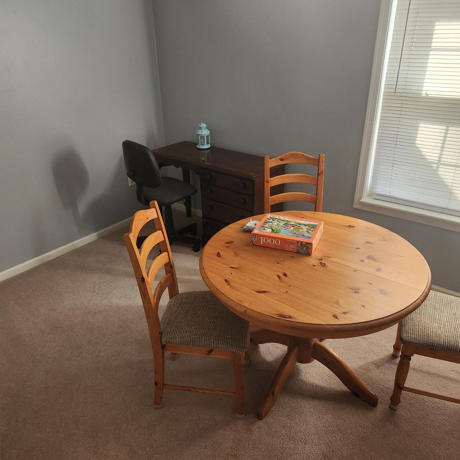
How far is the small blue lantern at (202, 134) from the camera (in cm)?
365.3
